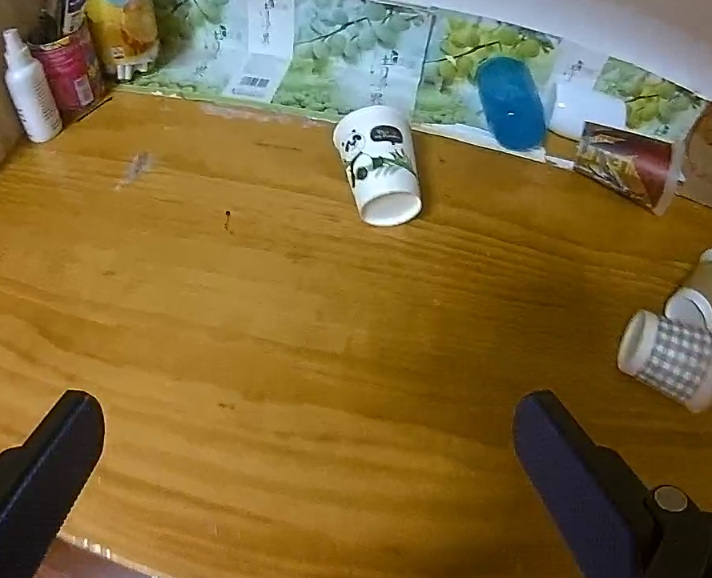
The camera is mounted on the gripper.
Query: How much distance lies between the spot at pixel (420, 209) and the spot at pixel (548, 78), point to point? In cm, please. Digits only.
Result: 26.7
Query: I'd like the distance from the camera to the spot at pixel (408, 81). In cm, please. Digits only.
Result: 54.6
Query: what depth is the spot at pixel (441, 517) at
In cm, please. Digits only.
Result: 30.3
